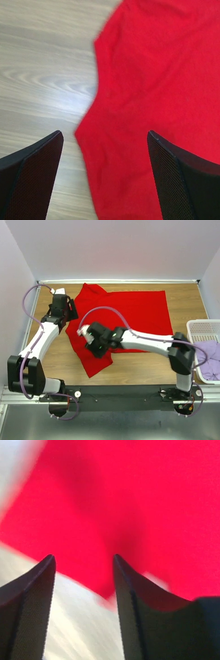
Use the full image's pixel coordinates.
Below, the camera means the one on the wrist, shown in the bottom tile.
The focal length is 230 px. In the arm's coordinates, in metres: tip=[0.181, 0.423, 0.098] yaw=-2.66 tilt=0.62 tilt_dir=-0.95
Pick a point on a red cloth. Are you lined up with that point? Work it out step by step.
Red cloth: at (164, 466)
Spot straight below the gripper: (93, 531)
Gap right in the image ≈ 0.061 m
Gap up in the image ≈ 0.059 m
Image right, in the arm's axes = (cos(yaw), sin(yaw)) = (cos(-2.66), sin(-2.66)) = (-0.886, -0.463)
Image up, in the arm's axes = (-sin(yaw), cos(yaw)) = (0.463, -0.886)
Move = gap right · image right + gap up · image up = 0.061 · (-0.886, -0.463) + 0.059 · (0.463, -0.886) = (-0.027, -0.081) m
New position = tip + move = (0.181, 0.423) + (-0.027, -0.081) = (0.154, 0.342) m
Distance to move = √((-0.027)² + (-0.081)²) = 0.085 m
Lined up (within 0.02 m)? 0.085 ≥ 0.02, so no
